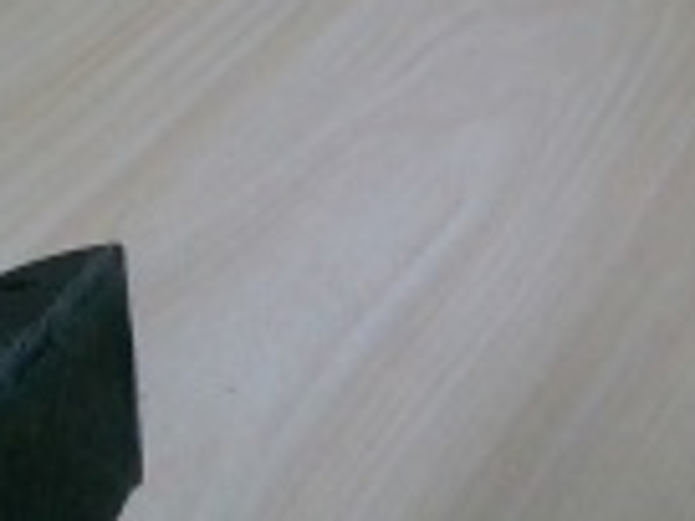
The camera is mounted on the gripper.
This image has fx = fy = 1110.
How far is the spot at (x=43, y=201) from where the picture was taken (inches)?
9.1
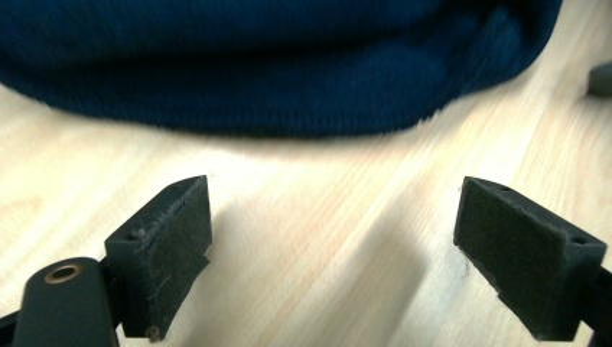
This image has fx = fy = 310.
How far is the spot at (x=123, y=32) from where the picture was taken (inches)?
4.0
